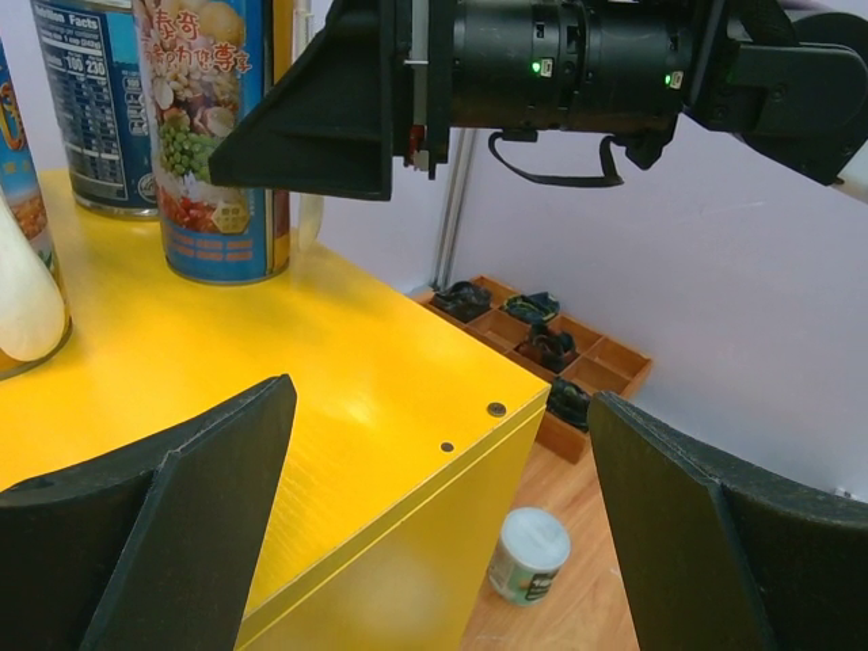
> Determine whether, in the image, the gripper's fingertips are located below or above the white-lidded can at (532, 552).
Above
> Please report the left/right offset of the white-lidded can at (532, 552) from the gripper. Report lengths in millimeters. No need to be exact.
83mm to the right
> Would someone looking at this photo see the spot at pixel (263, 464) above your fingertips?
No
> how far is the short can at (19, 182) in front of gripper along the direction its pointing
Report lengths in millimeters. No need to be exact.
65mm
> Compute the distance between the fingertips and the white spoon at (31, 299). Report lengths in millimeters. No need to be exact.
147mm
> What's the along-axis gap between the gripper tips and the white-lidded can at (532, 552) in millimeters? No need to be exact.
78mm
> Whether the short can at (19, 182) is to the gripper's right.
No
